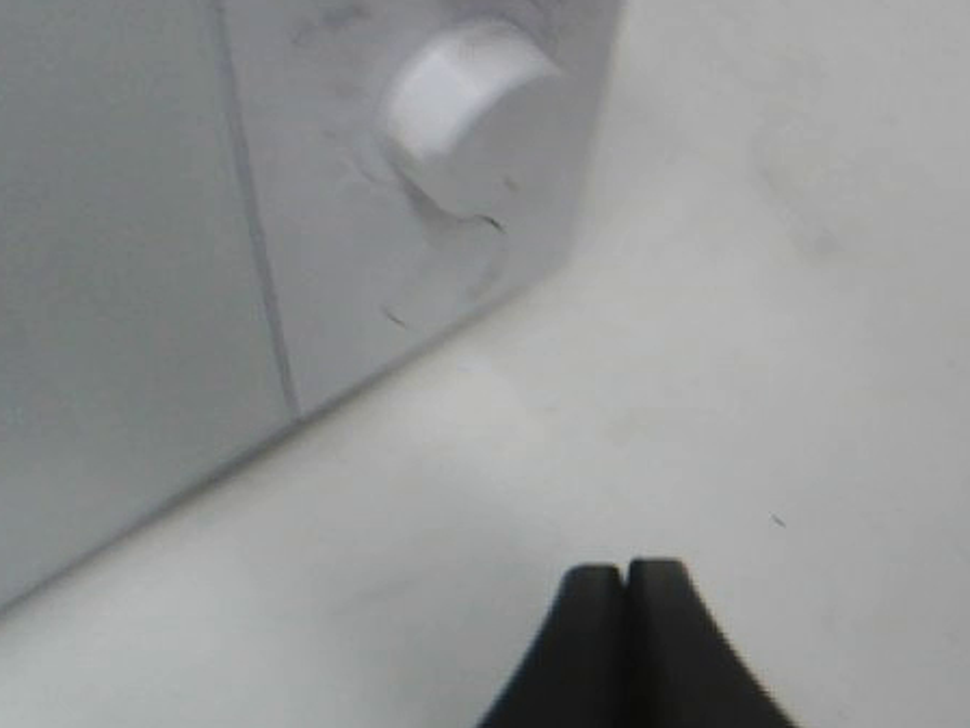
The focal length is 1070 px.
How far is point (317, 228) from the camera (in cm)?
21.3
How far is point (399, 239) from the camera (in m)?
0.232
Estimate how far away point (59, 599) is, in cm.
27.0
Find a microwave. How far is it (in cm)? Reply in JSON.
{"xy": [256, 144], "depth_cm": 18.5}
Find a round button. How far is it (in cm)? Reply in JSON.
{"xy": [473, 100], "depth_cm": 19.3}
